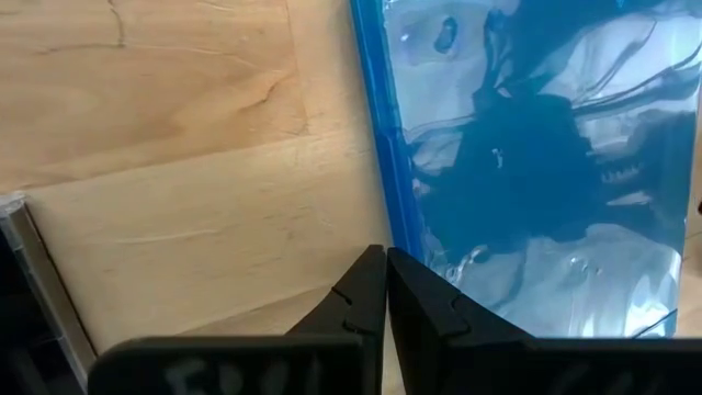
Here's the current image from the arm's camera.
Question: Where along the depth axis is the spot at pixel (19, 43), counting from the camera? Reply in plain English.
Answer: Maybe 7 centimetres.

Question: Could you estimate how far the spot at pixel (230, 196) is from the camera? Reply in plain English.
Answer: The spot at pixel (230, 196) sits about 9 centimetres away.

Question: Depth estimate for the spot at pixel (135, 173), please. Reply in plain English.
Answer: Somewhere near 8 centimetres.

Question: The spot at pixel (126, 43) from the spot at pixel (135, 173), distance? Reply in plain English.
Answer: They're about 3 centimetres apart.

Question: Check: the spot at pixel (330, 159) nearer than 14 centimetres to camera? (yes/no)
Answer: yes

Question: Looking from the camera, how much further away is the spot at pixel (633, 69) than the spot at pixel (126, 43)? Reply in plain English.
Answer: Roughly 6 centimetres farther from the camera.

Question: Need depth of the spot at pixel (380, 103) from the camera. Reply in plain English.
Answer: About 10 centimetres.

